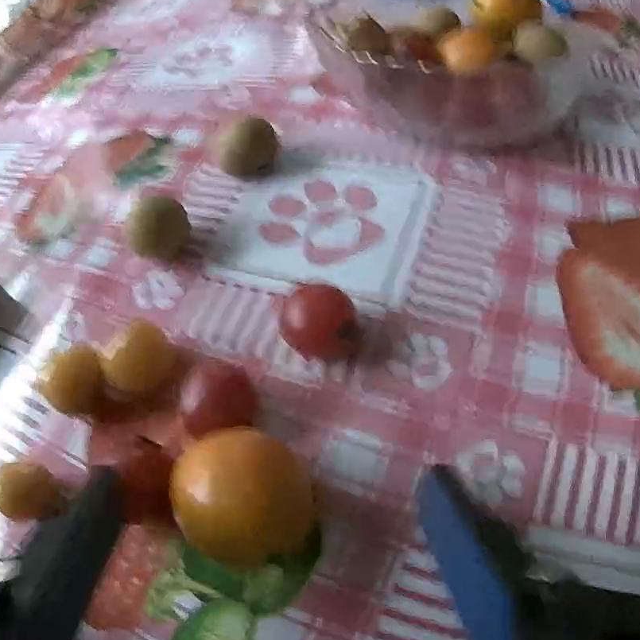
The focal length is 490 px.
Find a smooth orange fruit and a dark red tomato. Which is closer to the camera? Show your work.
Smooth orange fruit: at (502, 3), depth: about 16.0 cm
Dark red tomato: at (320, 319), depth: about 13.6 cm
Comparison: 13.6 < 16.0
Answer: dark red tomato
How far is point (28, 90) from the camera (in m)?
0.326
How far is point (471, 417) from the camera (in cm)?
13.0
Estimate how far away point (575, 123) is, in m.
0.180
